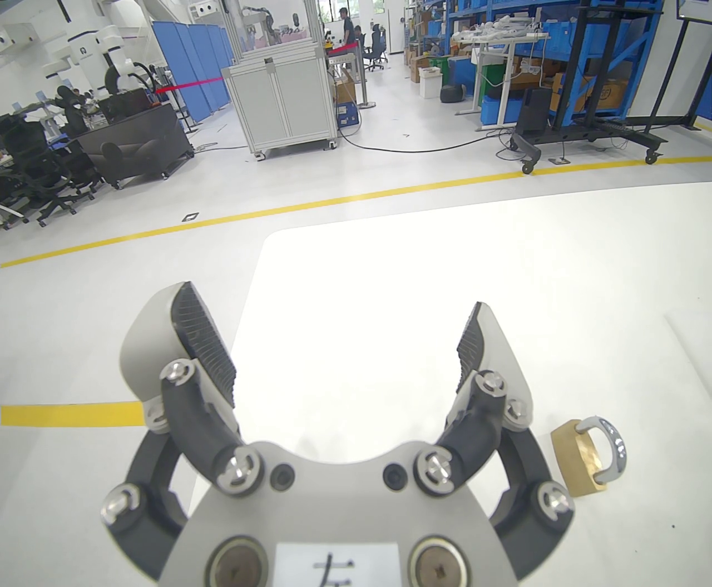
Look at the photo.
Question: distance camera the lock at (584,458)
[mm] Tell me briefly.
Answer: Looking through the camera, the lock at (584,458) is about 179 millimetres away.

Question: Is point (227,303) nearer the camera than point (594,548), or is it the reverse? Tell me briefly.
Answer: Of point (227,303) and point (594,548), the shallower in depth is point (594,548).

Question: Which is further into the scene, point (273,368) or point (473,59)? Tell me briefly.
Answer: Checking point (273,368) against point (473,59), the farther from the camera turns out to be point (473,59).

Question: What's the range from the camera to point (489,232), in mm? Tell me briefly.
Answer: The distance from the camera to point (489,232) is 380 millimetres.

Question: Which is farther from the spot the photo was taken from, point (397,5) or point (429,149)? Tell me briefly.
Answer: Comparing point (429,149) and point (397,5), the more distant object is point (397,5).

